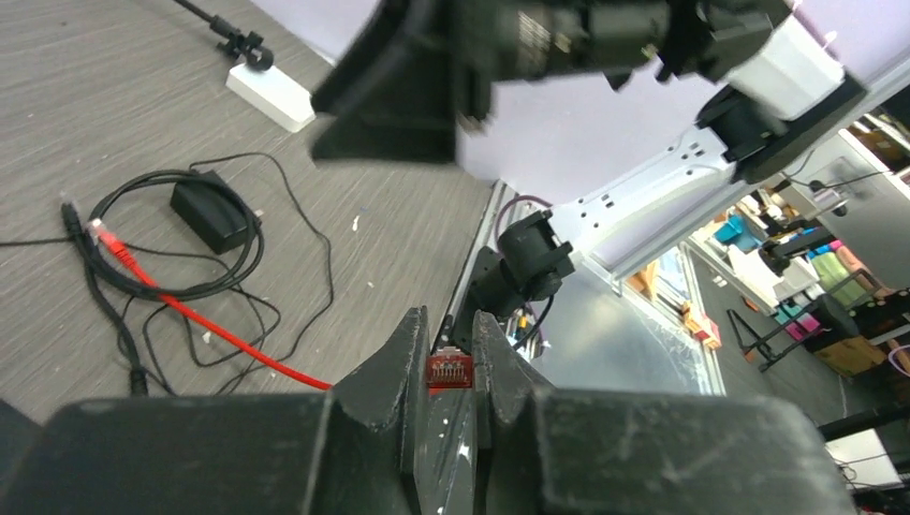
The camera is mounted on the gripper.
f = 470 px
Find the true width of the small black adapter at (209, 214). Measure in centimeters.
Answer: Approx. 4.2 cm.
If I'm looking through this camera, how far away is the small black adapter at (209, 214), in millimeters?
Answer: Approx. 422 mm.
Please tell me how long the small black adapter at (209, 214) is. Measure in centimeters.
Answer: Approx. 7.8 cm.
